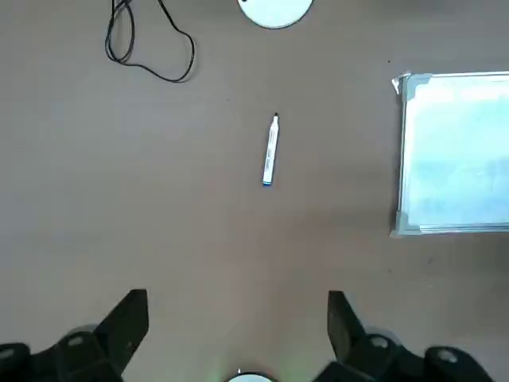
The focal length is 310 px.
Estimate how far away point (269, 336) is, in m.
0.656
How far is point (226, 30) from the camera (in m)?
0.554
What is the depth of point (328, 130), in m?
0.580
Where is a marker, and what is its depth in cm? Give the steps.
Location: (274, 127)
Edges: (266, 185), (275, 114)
Size in pixels = √((275 − 266)² + (185 − 114)²) = 72 px
Physical size ≈ 13.5 cm
Distance = focal length × physical size / size in pixels = 310 × 13.5 / 72 = 58.1 cm
